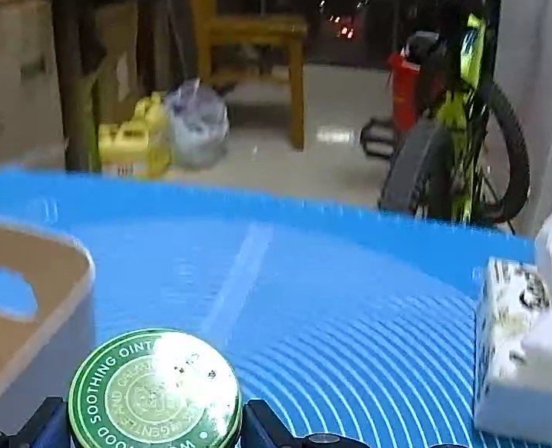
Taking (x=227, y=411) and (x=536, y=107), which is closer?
(x=227, y=411)

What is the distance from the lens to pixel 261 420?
115mm

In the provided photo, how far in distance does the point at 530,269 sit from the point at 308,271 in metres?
0.18

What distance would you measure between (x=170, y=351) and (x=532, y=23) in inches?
63.50

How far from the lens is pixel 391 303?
444mm

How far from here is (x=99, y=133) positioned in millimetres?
1479

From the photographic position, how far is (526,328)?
0.33 m

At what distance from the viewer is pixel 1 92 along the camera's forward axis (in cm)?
99.2

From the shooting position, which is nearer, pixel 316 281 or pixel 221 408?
pixel 221 408

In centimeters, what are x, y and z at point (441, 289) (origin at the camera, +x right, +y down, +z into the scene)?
(14.0, 5.2, 46.6)

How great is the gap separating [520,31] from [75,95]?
1259mm

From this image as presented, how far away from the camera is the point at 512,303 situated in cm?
35.7

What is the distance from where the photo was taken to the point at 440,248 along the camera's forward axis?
0.53m

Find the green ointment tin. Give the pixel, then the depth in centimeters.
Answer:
(154,423), 11.6 centimeters

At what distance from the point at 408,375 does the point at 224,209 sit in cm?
27.3

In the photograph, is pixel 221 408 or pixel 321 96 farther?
pixel 321 96

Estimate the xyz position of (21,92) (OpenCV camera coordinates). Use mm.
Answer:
(-500, -277, 1057)

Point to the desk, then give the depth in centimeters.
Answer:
(354,296), 45.0 centimeters

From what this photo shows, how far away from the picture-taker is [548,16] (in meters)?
1.30
